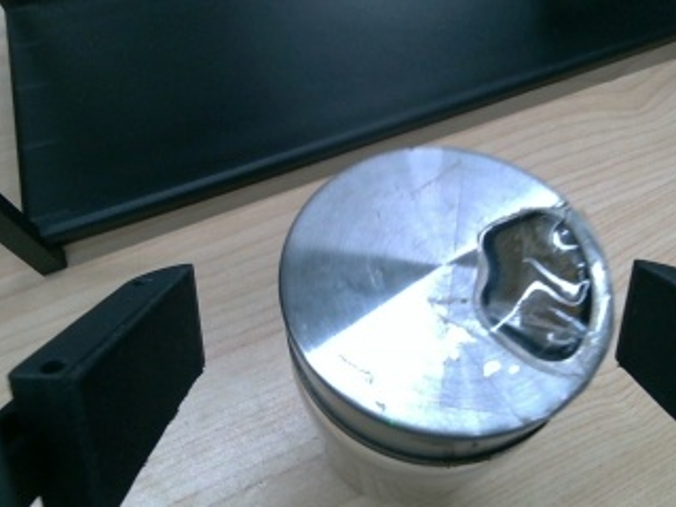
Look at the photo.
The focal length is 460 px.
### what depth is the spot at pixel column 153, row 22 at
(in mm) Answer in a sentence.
The spot at pixel column 153, row 22 sits 258 mm from the camera.

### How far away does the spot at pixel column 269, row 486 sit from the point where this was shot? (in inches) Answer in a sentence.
Along the camera's viewing axis, the spot at pixel column 269, row 486 is 5.2 in out.

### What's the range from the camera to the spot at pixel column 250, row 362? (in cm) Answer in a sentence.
The estimated depth of the spot at pixel column 250, row 362 from the camera is 15.3 cm.

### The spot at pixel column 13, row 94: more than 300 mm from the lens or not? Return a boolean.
False

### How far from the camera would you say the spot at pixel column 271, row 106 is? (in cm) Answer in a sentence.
From the lens, the spot at pixel column 271, row 106 is about 21.6 cm away.

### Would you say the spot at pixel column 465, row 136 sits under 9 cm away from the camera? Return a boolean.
False

